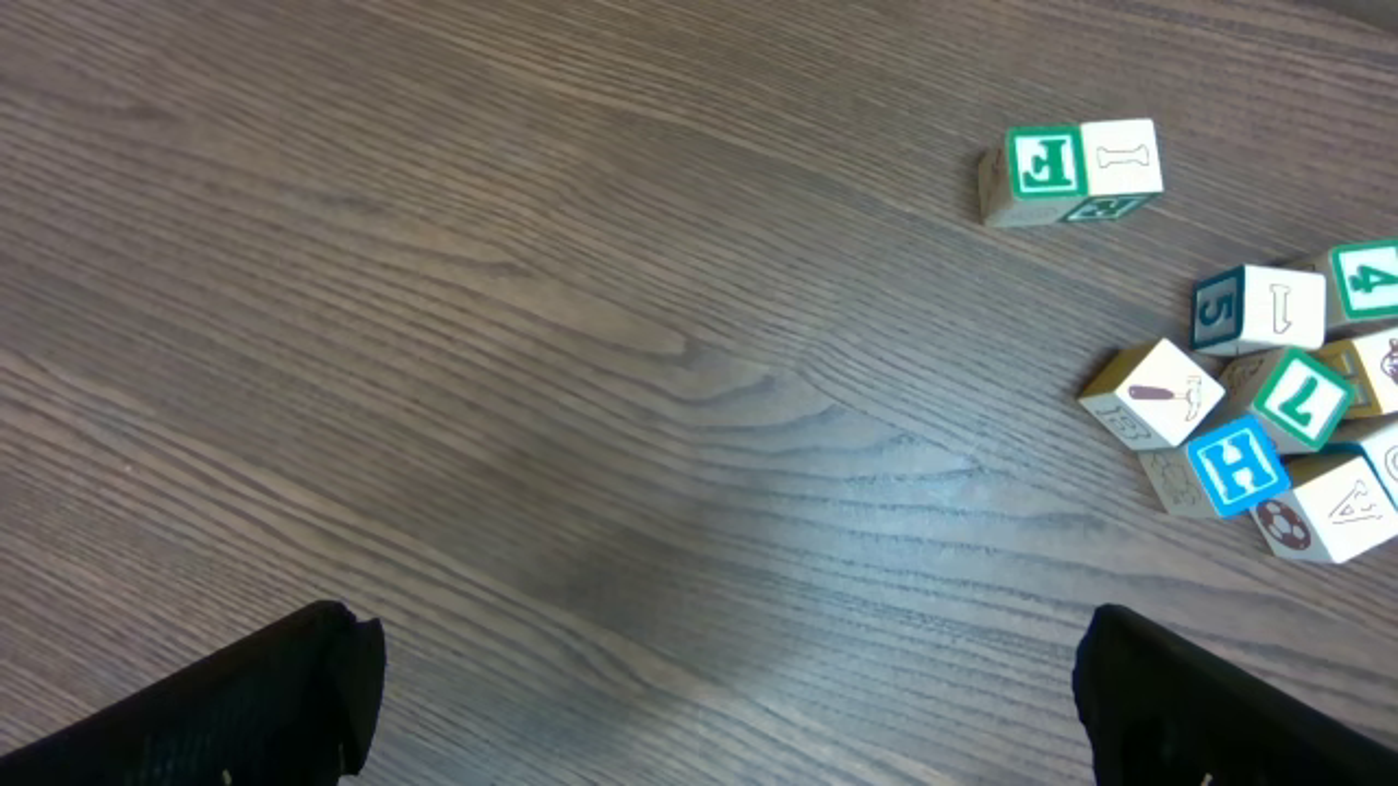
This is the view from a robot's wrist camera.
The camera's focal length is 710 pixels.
Question: What's the camera depth reading for the pale wooden cube seen at <1152, 394> (m)? Reply in plain English.
Answer: Maybe 0.265 m.

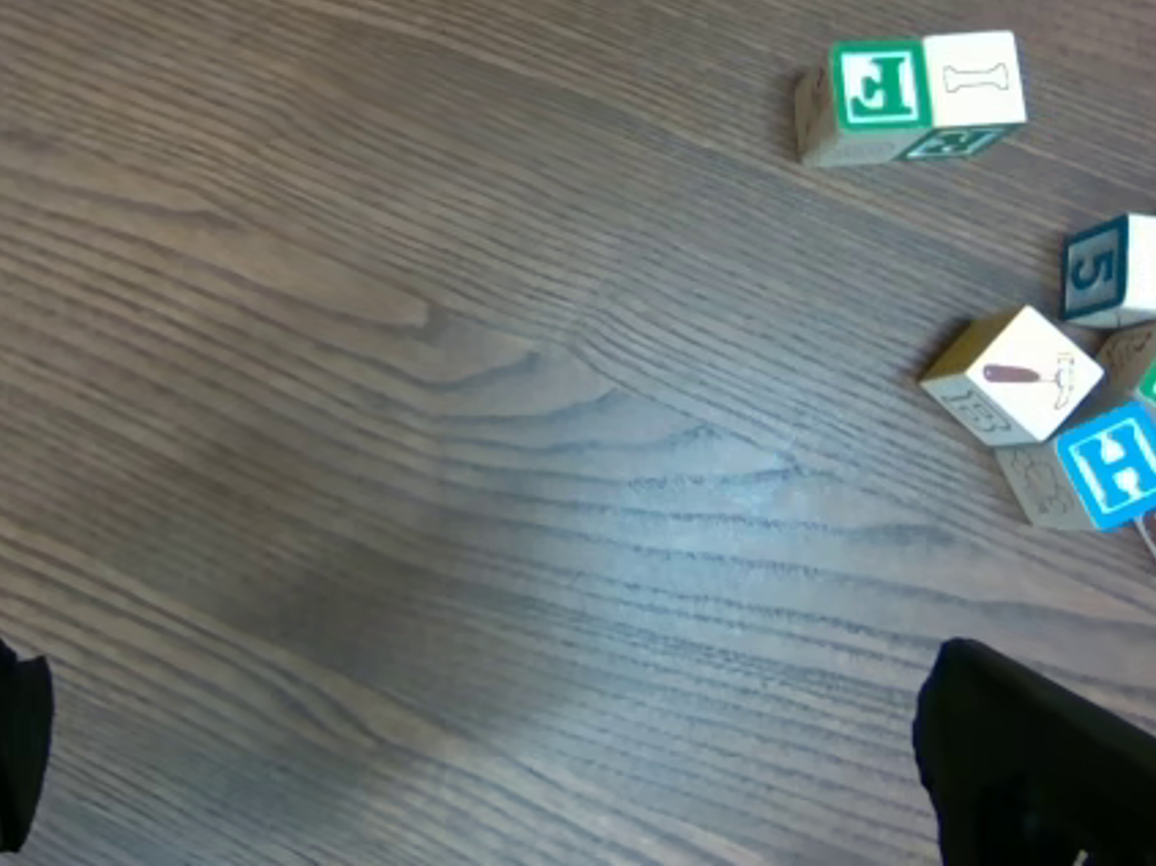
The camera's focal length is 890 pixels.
Question: What's the camera depth reading for the pale wooden cube seen at <1012, 375> (m)? Reply in plain English.
Answer: Maybe 0.265 m.

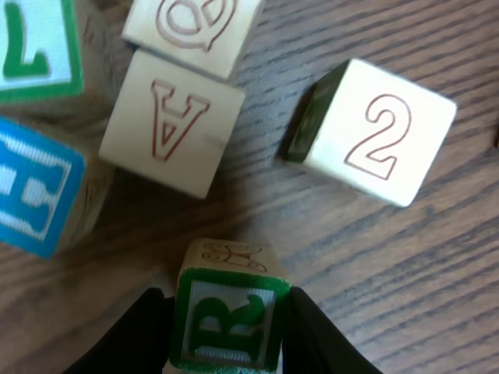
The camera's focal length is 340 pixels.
Question: What's the camera depth reading for the blue-lettered block seen at <32, 186> (m)? Reply in plain English.
Answer: Maybe 0.088 m.

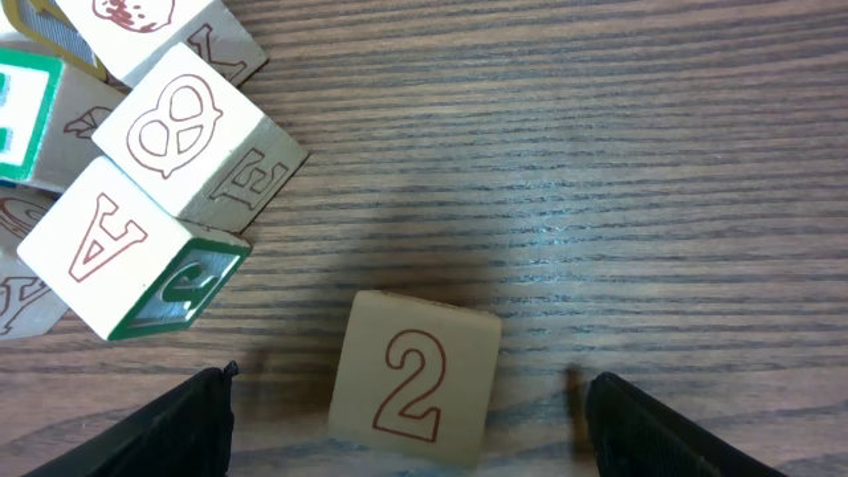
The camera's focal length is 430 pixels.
Question: What's the camera depth reading for the pale wooden cube seen at <419, 350> (m)? Reply in plain English.
Answer: Maybe 0.084 m.

